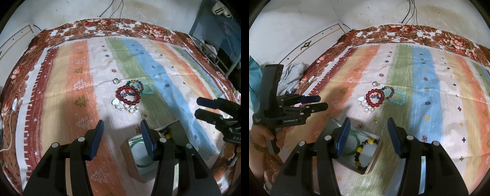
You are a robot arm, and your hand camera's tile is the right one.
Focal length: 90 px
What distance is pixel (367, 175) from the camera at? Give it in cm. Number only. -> 17.2
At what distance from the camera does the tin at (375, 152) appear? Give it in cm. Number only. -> 15.6
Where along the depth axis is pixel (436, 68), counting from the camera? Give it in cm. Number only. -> 34.1
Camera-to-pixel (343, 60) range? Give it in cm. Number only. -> 57.7
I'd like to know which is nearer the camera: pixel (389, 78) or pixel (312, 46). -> pixel (389, 78)
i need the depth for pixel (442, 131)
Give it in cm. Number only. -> 18.7
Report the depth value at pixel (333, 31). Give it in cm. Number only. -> 87.1
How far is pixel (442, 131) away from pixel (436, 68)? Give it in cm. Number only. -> 29.9
